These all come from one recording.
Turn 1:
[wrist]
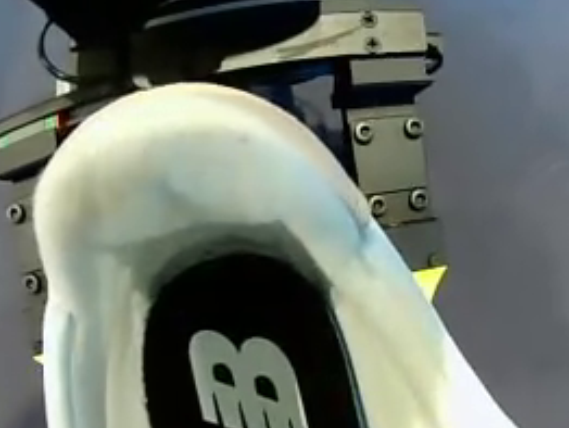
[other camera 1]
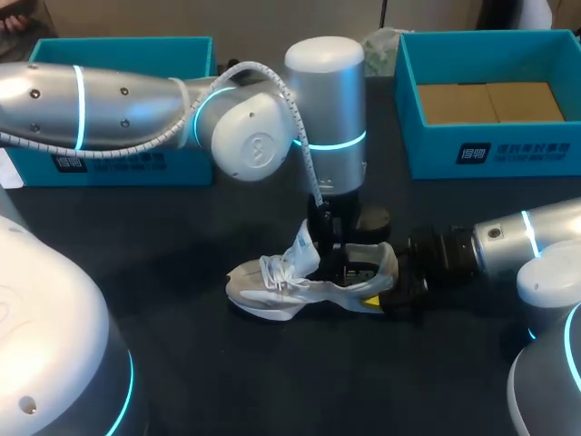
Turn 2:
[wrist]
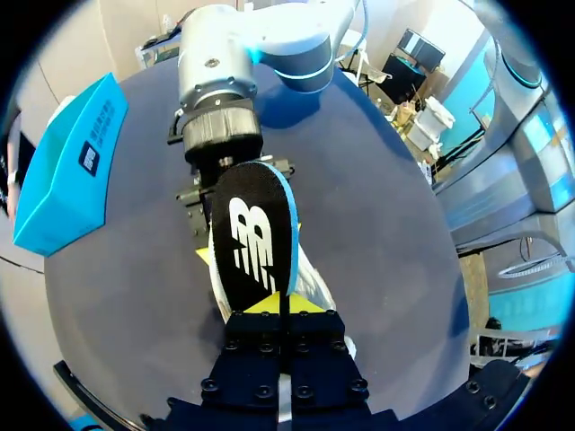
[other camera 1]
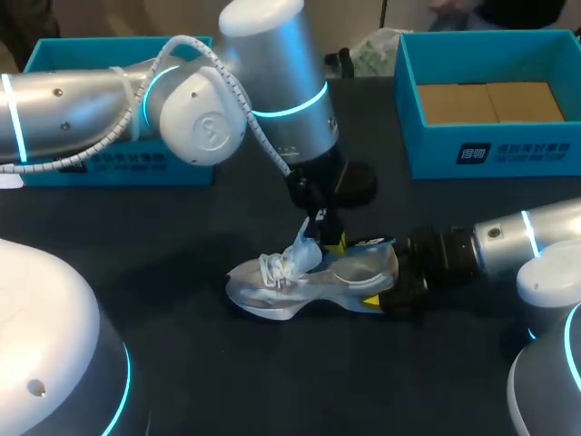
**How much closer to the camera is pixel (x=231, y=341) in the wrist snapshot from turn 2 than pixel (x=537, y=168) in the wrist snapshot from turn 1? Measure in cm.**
12.3 cm.

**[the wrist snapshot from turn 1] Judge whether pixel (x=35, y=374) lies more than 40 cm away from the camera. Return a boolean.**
False

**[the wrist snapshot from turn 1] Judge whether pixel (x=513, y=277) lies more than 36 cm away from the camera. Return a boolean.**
False

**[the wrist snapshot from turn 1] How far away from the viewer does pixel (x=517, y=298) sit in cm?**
16.7 cm.

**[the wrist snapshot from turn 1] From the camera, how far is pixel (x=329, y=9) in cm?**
11.0 cm.

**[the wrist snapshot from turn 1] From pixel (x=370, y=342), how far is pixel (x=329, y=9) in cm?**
8.2 cm.

